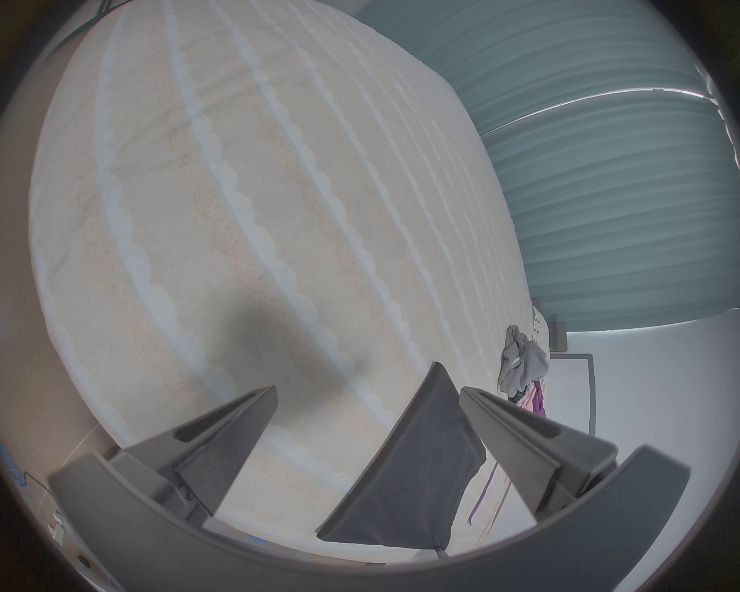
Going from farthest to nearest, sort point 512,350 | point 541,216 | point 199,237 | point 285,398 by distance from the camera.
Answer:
point 541,216 → point 512,350 → point 285,398 → point 199,237

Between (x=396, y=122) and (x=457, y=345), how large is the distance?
37.1 cm

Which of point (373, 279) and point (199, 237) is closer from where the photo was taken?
point (199, 237)

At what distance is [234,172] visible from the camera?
0.370 ft

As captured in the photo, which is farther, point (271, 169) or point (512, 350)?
point (512, 350)

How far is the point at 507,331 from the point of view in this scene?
0.54 meters

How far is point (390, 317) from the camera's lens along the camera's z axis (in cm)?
20.1

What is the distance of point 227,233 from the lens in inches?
4.37

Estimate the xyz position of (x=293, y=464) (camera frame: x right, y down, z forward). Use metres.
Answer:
(-0.058, 0.128, 0.118)

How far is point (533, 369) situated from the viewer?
439 mm

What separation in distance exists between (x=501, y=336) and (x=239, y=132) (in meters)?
0.65

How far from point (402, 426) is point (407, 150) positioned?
37.3 cm

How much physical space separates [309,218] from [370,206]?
7.6 centimetres

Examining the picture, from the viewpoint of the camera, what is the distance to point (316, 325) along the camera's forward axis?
0.487ft

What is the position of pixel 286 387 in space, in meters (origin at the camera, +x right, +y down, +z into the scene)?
(-0.058, 0.064, 0.127)

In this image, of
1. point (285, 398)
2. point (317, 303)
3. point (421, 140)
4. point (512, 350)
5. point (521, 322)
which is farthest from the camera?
point (521, 322)

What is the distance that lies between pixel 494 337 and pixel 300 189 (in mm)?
506

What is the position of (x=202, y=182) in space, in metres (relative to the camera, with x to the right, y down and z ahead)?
(-0.112, -0.076, 0.098)

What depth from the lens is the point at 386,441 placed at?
0.597 ft

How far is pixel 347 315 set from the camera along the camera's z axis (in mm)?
168

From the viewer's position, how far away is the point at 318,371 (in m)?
0.14

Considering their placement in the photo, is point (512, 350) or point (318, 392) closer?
point (318, 392)

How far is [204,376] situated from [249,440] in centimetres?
6.0
